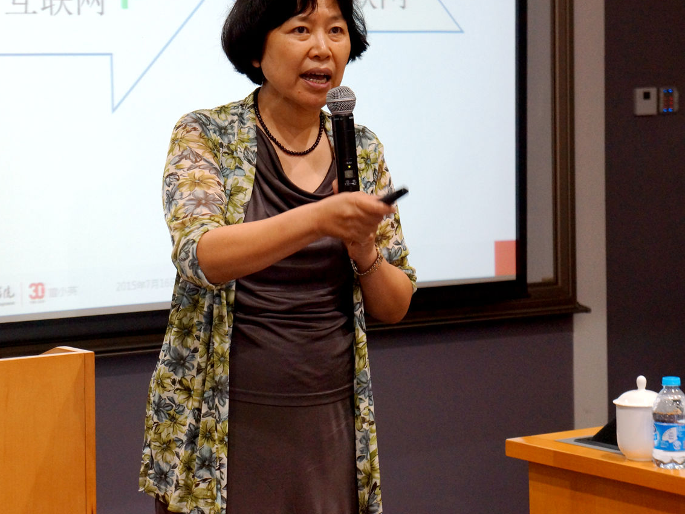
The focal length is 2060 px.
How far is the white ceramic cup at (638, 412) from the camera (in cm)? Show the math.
Endpoints: (640, 375), (633, 460)
Real size ≈ 14.6 cm
Size in the image = sqrt((640 - 633)^2 + (460 - 375)^2) = 85 px
Distance = focal length * real size / size in the image = 2060 * 14.6 / 85 = 353.8 cm
